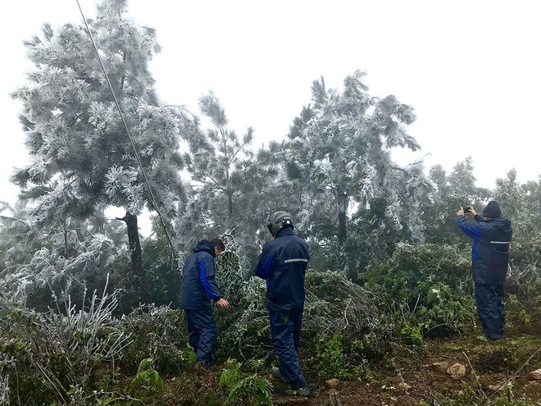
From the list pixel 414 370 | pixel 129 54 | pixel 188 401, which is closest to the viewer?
pixel 188 401

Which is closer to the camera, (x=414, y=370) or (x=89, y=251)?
(x=414, y=370)

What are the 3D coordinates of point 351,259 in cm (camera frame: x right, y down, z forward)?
(286, 200, 1323)

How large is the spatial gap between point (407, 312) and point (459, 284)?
9.41 feet

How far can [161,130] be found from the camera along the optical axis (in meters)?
11.3

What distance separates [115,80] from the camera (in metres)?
12.3

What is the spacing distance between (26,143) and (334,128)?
33.0ft

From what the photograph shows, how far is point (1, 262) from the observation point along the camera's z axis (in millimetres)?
18266

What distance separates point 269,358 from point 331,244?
32.9 feet

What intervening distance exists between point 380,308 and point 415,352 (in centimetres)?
146

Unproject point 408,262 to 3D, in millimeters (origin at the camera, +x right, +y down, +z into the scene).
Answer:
(3029, 1294, 8203)

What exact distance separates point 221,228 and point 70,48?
26.2ft

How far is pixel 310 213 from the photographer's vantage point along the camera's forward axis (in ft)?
44.6

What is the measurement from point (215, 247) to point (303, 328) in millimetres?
1430

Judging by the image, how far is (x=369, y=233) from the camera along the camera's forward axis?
13.0 meters

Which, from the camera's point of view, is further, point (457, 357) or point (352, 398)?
point (457, 357)

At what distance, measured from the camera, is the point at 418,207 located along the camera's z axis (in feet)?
43.1

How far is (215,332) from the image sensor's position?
4.26m

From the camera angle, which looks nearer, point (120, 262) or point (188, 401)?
point (188, 401)

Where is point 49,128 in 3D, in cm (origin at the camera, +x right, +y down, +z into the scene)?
(-652, -220, 1105)

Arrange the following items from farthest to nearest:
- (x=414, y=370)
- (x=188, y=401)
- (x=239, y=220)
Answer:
(x=239, y=220) → (x=414, y=370) → (x=188, y=401)

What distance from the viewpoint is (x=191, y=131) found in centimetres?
1318

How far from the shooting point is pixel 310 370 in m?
3.79
